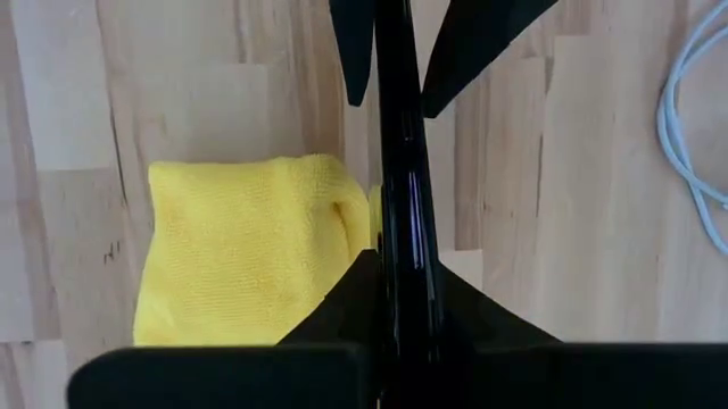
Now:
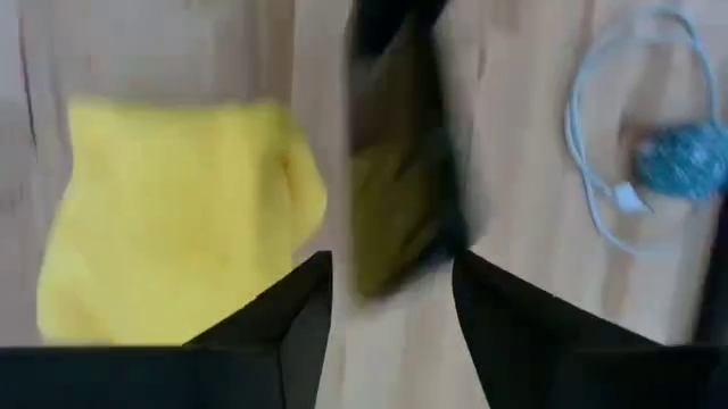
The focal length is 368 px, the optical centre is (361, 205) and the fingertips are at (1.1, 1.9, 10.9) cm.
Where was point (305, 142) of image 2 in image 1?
[357, 187]
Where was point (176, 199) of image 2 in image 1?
[241, 249]
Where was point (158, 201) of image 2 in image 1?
[225, 251]
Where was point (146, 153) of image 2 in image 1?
[213, 209]
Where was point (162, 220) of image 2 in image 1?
[229, 269]
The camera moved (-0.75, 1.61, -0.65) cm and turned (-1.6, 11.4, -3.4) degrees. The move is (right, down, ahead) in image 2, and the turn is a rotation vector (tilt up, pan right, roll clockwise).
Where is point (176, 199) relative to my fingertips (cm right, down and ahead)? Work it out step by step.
In image 1: (241, 249)
Lens distortion: small
Without the rotation = (241, 249) rotated by (1.6, -11.4, 3.4) degrees = (151, 232)
Disparity in y = 232 − 199 = 33 px
Pixels from centre = 232 − 205 = 27 px
Depth = (focal length × move down − pixels from centre × move ahead) / disparity = (368 × 1.61 − 27 × (-0.65)) / 33 = (592.48 − (-17.55)) / 33 = 610.03 / 33 = 18.5 cm
Right of the camera = (x − centre x) × depth / focal length = (176 − 361) × 18.5 / 368 = -9.3 cm
Down from the camera = (y − centre y) × depth / focal length = (199 − 205) × 18.5 / 368 = -0.3 cm
From the fingertips = (right, down, depth) − fingertips = (-9.3, -0.3, 18.5) − (1.1, 1.9, 10.9) = (-10.4, -2.2, 7.6) cm
Between the fingers? no
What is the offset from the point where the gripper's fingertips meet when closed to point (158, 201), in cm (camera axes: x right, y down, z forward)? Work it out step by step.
In image 1: (225, 251)
Lens distortion: small
Without the rotation = (225, 251) rotated by (1.6, -11.4, 3.4) degrees = (132, 233)
Disparity in y = 233 − 201 = 32 px
Pixels from centre = 233 − 205 = 28 px
Depth = (focal length × move down − pixels from centre × move ahead) / disparity = (368 × 1.61 − 28 × (-0.65)) / 32 = (592.48 − (-18.2)) / 32 = 610.68 / 32 = 19.1 cm
Right of the camera = (x − centre x) × depth / focal length = (158 − 361) × 19.1 / 368 = -10.5 cm
Down from the camera = (y − centre y) × depth / focal length = (201 − 205) × 19.1 / 368 = -0.2 cm
From the fingertips = (right, down, depth) − fingertips = (-10.5, -0.2, 19.1) − (1.1, 1.9, 10.9) = (-11.6, -2.1, 8.2) cm
Between the fingers? no
